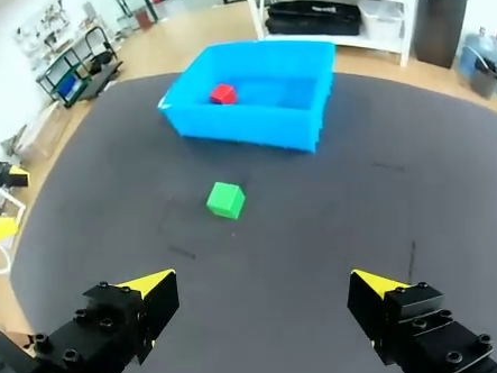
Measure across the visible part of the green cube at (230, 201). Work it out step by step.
Real size ≈ 4.1 cm
Endpoints: (210, 194), (244, 206)
Size in the image = sqrt((244 - 210)^2 + (206 - 194)^2) = 36 px
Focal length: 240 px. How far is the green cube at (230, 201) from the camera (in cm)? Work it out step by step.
Distance from the camera = focal length * real size / size in the image = 240 * 4.1 / 36 = 27.3 cm
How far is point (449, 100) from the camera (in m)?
0.297
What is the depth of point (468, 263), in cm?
19.0
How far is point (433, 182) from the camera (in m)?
0.244
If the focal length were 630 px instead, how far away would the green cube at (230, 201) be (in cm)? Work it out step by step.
Distance from the camera = focal length * real size / size in the image = 630 * 4.1 / 36 = 71.8 cm
